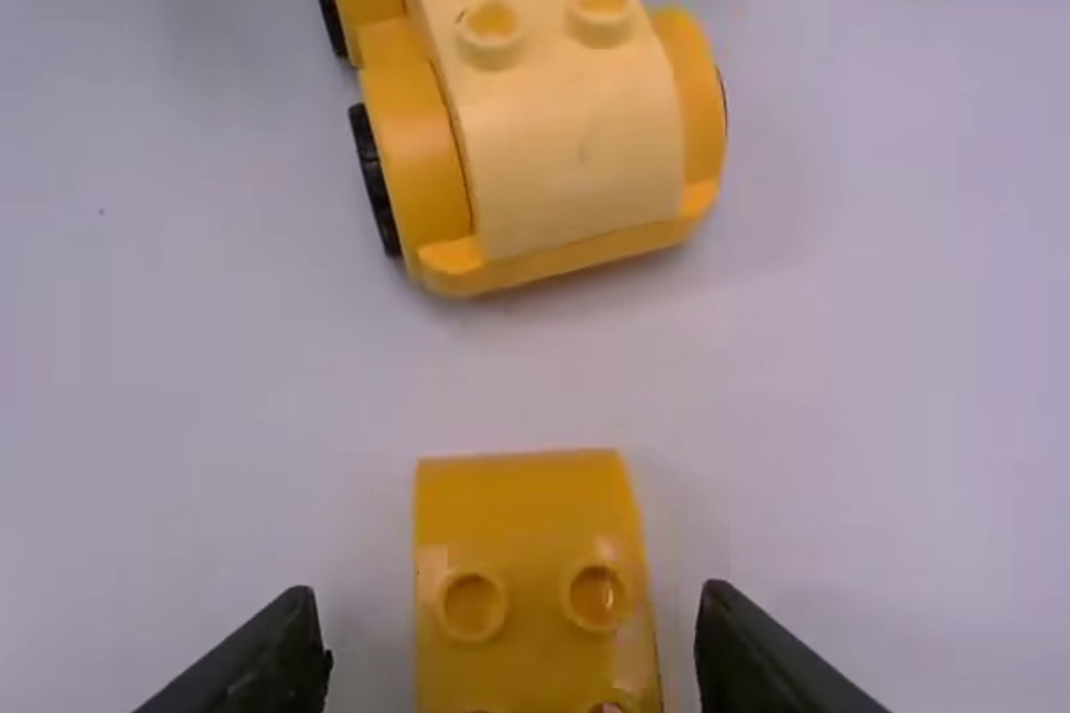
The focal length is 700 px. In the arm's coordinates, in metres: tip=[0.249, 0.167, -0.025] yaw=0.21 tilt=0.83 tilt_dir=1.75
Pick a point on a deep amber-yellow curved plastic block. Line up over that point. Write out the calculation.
Deep amber-yellow curved plastic block: pixel (535, 643)
Spot straight below the gripper: (511, 623)
Error right in the image ~ 0.003 m
Error up in the image ~ -0.003 m
Image right, in the arm's axes = (cos(yaw), sin(yaw)) = (cos(0.21), sin(0.21)) = (0.978, 0.208)
Image up, in the arm's axes = (-sin(yaw), cos(yaw)) = (-0.208, 0.978)
Move = error right * image right + error up * image up = 0.003 * (0.978, 0.208) + (-0.003) * (-0.208, 0.978) = (0.004, -0.002) m
New position = tip + move = (0.249, 0.167) + (0.004, -0.002) = (0.253, 0.165) m
Distance to move = sqrt(0.004**2 + (-0.002)**2) = 0.004 m
Lined up before the move (within 0.02 m)? 0.004 < 0.02, so yes
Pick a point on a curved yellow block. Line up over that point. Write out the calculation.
Curved yellow block: pixel (535, 519)
Spot straight below the gripper: (511, 623)
Error right in the image ~ 0.003 m
Error up in the image ~ 0.013 m
Image right, in the arm's axes = (cos(yaw), sin(yaw)) = (cos(0.21), sin(0.21)) = (0.978, 0.208)
Image up, in the arm's axes = (-sin(yaw), cos(yaw)) = (-0.208, 0.978)
Move = error right * image right + error up * image up = 0.003 * (0.978, 0.208) + 0.013 * (-0.208, 0.978) = (0.000, 0.013) m
New position = tip + move = (0.249, 0.167) + (0.000, 0.013) = (0.249, 0.180) m
Distance to move = sqrt(0.000**2 + 0.013**2) = 0.013 m
Lined up before the move (within 0.02 m)? 0.013 < 0.02, so yes
